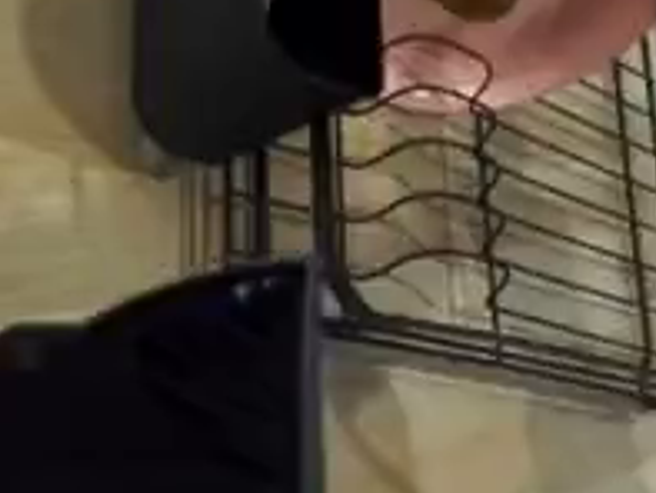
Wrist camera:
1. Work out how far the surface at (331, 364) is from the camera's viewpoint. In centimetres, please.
55.4 centimetres
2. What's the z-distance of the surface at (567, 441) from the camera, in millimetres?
667 millimetres
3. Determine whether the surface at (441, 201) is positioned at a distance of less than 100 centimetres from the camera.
yep
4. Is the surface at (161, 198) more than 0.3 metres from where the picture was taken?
yep
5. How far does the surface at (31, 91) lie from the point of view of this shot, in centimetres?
47.3 centimetres
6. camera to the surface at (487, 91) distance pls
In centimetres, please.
65.3 centimetres
